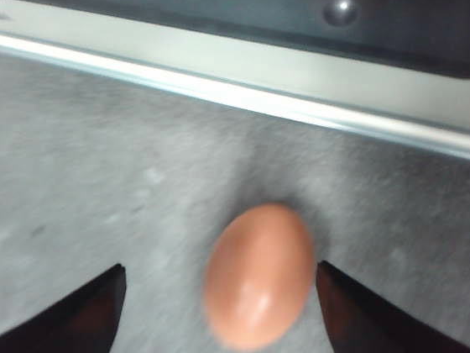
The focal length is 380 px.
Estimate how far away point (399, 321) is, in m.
0.08
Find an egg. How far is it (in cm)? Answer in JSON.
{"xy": [259, 276], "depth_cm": 14.6}
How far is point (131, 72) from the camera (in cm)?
18.9
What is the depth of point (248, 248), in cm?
15.0
